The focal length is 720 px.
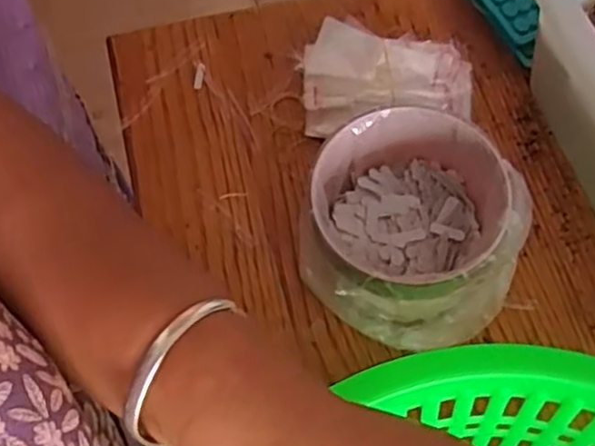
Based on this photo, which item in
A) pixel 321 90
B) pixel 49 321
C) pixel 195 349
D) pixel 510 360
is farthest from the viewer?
pixel 321 90

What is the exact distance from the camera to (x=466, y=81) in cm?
48.7

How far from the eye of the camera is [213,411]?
208mm

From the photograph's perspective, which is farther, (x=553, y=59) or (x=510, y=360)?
(x=553, y=59)

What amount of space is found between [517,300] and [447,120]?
12.9 centimetres

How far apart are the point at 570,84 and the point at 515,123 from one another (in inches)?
2.64

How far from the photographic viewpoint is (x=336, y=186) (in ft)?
1.50

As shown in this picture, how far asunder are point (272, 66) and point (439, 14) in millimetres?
135

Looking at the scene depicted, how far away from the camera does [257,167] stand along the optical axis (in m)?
0.51

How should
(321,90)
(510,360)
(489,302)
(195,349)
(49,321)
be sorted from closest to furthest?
(195,349) → (49,321) → (510,360) → (489,302) → (321,90)

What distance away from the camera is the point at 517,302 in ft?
1.52

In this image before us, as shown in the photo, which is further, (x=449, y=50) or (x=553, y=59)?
(x=449, y=50)

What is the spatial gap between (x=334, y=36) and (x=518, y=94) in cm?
14.2

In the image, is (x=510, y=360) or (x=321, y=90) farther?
(x=321, y=90)

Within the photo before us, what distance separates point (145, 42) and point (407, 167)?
8.95 inches

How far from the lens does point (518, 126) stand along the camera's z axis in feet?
1.69

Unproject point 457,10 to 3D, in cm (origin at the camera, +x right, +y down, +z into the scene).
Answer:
(12.3, -16.4, 55.1)

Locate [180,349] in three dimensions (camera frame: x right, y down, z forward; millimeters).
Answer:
(-37, 39, 224)

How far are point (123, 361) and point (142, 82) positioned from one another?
34.5 centimetres

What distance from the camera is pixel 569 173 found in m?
0.50

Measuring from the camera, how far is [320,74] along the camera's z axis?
505 mm

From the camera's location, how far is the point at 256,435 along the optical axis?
7.98 inches

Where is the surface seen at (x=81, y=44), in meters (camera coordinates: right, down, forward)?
(-0.378, -0.313, 1.265)
